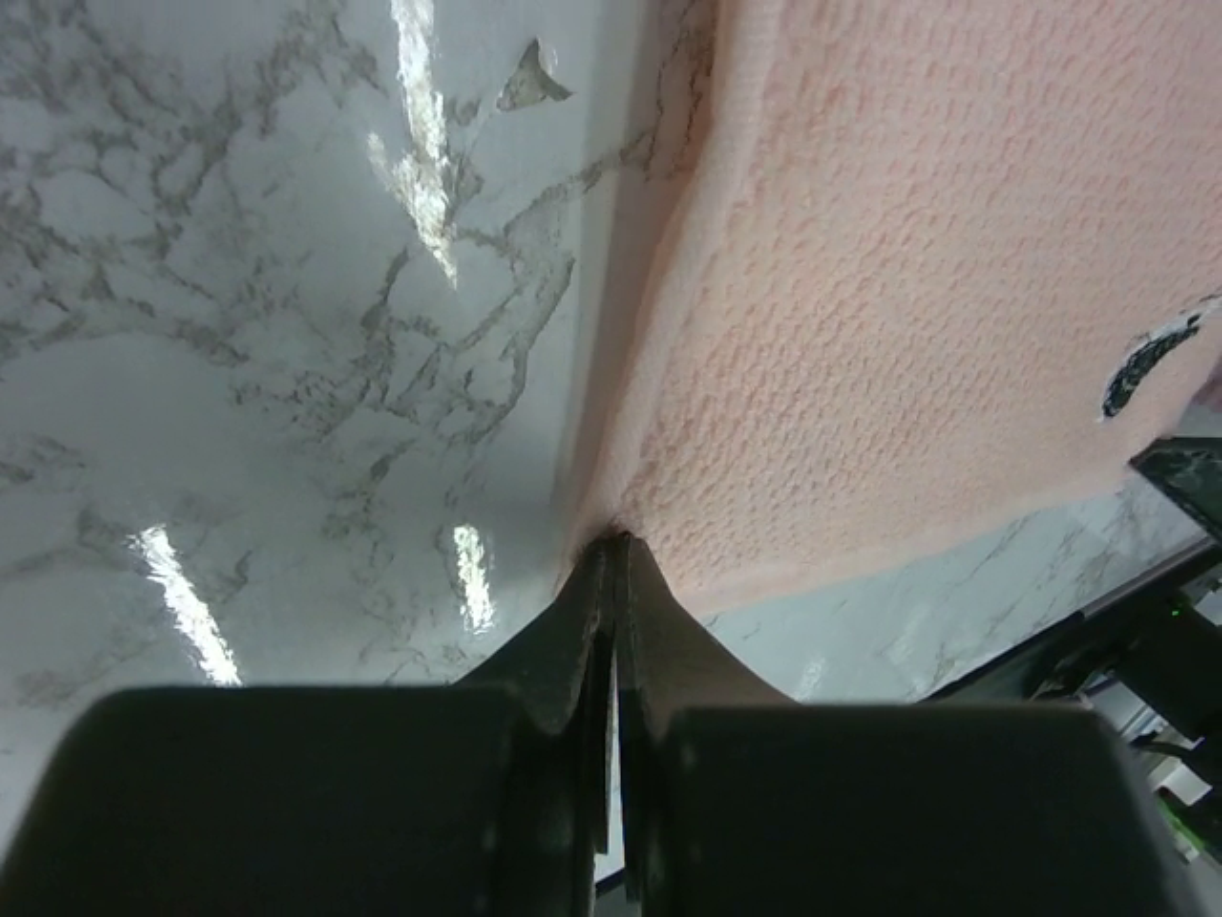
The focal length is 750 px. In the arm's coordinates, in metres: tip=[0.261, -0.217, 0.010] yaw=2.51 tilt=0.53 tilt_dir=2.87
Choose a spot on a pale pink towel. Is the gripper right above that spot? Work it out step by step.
Pale pink towel: at (951, 205)
Spot straight below the gripper: (603, 541)
Gap right in the image: about 0.073 m
Gap up in the image: about 0.058 m
Image right, in the arm's axes = (cos(yaw), sin(yaw)) = (cos(2.51), sin(2.51)) = (-0.807, 0.590)
Image up, in the arm's axes = (-sin(yaw), cos(yaw)) = (-0.590, -0.807)
Move = gap right * image right + gap up * image up = 0.073 * (-0.807, 0.590) + 0.058 * (-0.590, -0.807) = (-0.093, -0.004) m
New position = tip + move = (0.261, -0.217) + (-0.093, -0.004) = (0.168, -0.221) m
Length of the move = sqrt((-0.093)^2 + (-0.004)^2) = 0.093 m
Lined up (within 0.02 m)? 0.093 >= 0.02, so no
